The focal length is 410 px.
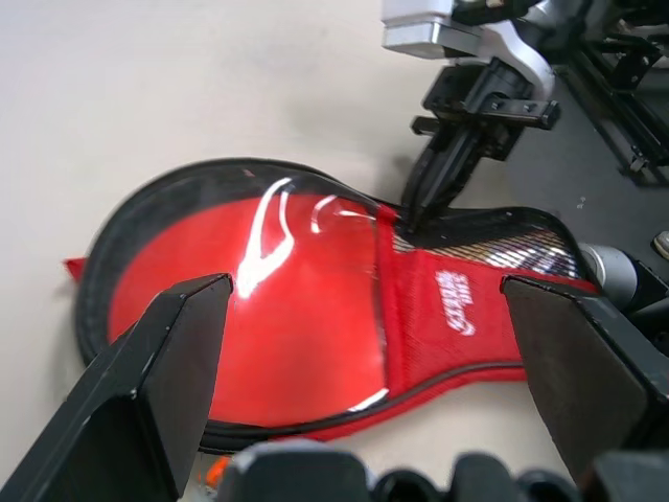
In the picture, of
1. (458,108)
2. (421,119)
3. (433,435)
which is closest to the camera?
(433,435)

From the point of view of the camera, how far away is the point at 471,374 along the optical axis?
188 mm

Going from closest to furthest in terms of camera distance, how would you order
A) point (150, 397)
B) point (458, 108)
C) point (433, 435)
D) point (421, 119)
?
1. point (150, 397)
2. point (433, 435)
3. point (458, 108)
4. point (421, 119)

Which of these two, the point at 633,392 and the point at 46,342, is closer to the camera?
the point at 633,392

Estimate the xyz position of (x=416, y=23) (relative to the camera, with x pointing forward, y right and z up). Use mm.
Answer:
(193, 40, 111)

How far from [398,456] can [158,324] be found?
0.142 meters

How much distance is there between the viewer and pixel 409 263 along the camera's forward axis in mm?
222

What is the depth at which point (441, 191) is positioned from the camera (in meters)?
0.237

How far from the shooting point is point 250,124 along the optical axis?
31.3cm

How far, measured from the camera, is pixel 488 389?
0.196 meters

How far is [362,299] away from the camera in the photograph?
0.694 feet

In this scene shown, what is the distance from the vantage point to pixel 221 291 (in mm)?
96

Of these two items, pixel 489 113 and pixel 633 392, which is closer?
pixel 633 392

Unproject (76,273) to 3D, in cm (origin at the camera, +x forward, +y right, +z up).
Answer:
(21.3, -13.4, -0.9)

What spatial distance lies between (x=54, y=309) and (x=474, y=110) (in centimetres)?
24.0

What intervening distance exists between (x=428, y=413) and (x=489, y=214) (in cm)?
12.4

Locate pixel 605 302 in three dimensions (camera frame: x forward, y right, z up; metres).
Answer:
(0.075, 0.050, -0.009)

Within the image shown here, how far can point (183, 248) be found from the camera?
0.754 ft

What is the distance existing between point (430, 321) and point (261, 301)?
0.085 m

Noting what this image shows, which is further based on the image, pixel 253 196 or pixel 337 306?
pixel 253 196

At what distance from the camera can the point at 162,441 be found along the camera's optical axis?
2.48 inches

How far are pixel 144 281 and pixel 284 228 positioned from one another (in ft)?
0.265

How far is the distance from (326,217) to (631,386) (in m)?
0.198
